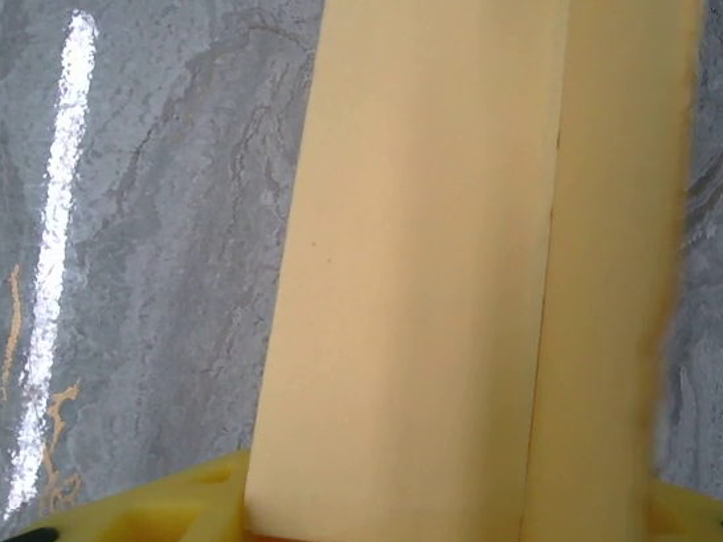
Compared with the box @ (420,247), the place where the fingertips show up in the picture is lower.
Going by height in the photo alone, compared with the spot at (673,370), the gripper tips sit lower.
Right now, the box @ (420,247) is 4.4 cm from the gripper tips.
